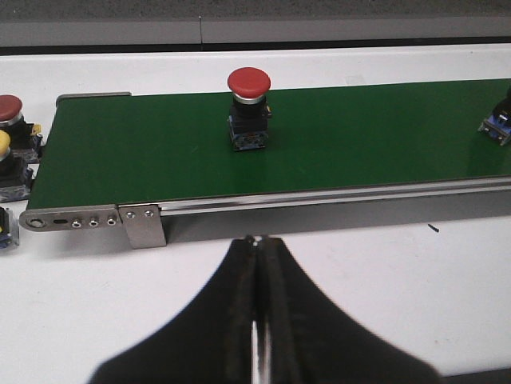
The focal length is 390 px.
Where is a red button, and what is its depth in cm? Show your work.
Position in the image: (249, 82)
Opposite edges: (227, 82), (270, 82)
Size in the image = 270 − 227 = 43 px
Real size ≈ 3.7 cm
Depth = focal length × real size / size in the image = 390 × 3.7 / 43 = 33.6 cm
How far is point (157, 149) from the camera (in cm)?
39.1
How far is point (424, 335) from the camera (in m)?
0.359
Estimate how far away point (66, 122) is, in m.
0.409
